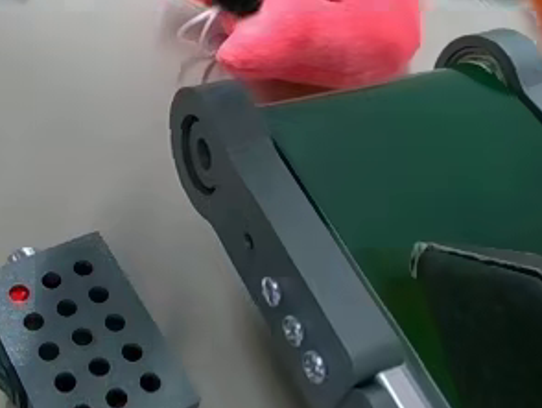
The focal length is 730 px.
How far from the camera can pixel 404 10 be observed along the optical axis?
0.970 ft

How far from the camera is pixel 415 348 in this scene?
0.173 m

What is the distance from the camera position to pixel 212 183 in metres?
0.207

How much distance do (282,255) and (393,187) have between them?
0.039m

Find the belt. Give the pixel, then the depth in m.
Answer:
(432,172), 0.209 m

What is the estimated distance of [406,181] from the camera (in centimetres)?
20.4

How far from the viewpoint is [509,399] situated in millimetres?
86

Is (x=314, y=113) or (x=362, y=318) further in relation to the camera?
(x=314, y=113)

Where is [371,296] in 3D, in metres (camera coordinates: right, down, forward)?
(0.023, 0.022, 0.177)

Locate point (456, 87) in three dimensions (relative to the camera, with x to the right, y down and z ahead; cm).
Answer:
(5.6, -3.6, 23.9)

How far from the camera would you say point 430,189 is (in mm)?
204

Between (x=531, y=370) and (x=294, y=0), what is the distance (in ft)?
0.721

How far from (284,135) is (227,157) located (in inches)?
0.80

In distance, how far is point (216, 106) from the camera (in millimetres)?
202

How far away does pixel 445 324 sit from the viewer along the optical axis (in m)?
0.101

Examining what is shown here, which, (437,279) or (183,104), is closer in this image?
(437,279)

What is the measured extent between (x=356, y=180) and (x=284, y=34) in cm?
9.6
